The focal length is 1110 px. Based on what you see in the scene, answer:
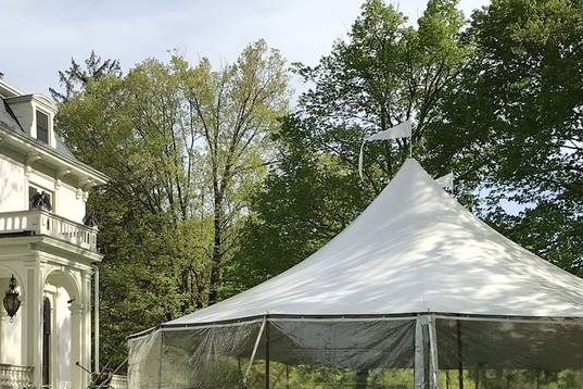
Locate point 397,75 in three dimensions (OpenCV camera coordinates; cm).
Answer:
(294, -328, 3054)

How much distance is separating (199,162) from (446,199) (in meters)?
19.9

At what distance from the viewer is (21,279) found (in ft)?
83.6

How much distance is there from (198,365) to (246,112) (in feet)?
73.7

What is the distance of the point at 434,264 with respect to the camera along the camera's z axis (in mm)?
17268

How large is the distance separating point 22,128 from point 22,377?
8763mm

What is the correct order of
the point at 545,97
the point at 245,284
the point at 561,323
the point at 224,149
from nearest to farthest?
the point at 561,323 → the point at 545,97 → the point at 245,284 → the point at 224,149

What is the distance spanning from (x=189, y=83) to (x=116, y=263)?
6814mm

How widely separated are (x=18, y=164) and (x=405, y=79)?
10.9m

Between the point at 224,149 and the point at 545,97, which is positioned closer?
the point at 545,97

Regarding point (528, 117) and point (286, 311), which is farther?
point (528, 117)

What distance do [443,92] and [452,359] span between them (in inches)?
536

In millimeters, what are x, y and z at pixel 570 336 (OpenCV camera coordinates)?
(4250, 2155, 17064)

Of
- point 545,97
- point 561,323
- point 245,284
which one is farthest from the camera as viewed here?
point 245,284

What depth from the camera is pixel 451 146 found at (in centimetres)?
2928

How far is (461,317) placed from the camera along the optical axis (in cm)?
1538

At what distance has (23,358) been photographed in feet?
89.1

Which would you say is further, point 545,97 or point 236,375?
point 545,97

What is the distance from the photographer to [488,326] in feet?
55.3

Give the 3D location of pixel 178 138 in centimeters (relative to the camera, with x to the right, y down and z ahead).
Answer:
(-400, -198, 3917)

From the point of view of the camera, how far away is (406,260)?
17.6 meters

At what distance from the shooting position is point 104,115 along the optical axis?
39.0 meters

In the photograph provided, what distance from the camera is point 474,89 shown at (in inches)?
1144
